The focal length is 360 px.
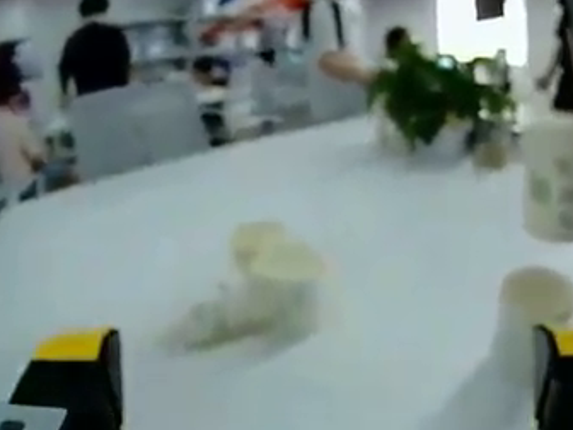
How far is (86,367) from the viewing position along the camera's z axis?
84 mm

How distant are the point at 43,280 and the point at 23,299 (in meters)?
0.056

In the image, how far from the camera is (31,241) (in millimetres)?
624

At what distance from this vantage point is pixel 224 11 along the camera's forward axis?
478.8 cm

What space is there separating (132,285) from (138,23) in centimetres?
491.1

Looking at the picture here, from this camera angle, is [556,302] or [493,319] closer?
[556,302]

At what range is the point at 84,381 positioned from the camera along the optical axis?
0.078m

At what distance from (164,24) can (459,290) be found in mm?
5196

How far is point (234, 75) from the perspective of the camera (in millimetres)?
2652

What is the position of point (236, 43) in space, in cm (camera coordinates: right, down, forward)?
(-79.7, -255.2, 502.0)

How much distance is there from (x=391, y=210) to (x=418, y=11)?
578.4 cm

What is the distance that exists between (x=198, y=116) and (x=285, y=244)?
0.914m

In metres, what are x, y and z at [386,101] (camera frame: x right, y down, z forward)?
(0.255, -0.288, 0.876)

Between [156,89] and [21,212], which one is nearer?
[21,212]

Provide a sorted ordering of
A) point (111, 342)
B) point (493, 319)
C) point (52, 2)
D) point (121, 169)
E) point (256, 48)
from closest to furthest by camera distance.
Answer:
point (111, 342) < point (493, 319) < point (121, 169) < point (52, 2) < point (256, 48)

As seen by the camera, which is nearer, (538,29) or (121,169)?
(121,169)

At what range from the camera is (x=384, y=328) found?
14.57 inches

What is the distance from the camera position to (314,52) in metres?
1.552

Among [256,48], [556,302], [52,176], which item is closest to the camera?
[556,302]

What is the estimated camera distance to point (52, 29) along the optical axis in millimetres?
3532

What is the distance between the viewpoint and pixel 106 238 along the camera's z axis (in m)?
0.624

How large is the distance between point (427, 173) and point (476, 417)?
64.3 cm

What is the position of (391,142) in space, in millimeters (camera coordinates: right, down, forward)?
(292, -200, 972)
